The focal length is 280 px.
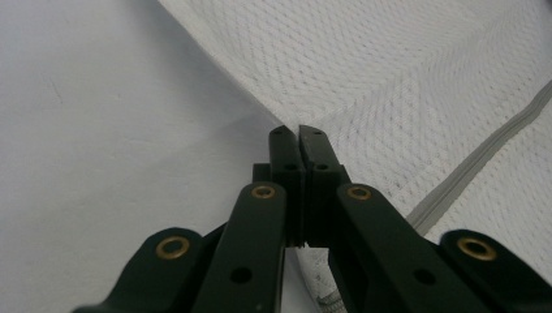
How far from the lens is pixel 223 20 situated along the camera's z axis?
0.456 feet

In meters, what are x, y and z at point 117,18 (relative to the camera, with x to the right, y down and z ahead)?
(-0.071, -0.062, 0.125)

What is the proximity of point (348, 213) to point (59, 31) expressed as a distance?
0.133m

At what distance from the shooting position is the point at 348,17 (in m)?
0.180

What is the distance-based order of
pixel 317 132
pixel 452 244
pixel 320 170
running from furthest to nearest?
pixel 317 132 > pixel 320 170 > pixel 452 244

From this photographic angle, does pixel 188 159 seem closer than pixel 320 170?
No

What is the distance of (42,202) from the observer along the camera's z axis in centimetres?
9.3

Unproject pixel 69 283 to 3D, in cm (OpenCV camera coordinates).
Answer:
(-6.5, 4.0, 8.8)

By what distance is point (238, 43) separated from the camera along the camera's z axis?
0.460 feet

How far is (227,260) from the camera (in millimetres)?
55

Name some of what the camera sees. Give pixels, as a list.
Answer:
- mesh (365, 78)
- zipper (482, 155)

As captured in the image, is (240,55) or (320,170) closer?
(320,170)

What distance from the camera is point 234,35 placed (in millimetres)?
140

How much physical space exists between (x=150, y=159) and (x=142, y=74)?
0.038 metres

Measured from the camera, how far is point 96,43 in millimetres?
118

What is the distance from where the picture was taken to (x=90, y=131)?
106 mm

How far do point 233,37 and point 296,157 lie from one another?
82mm

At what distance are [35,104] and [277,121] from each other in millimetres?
91
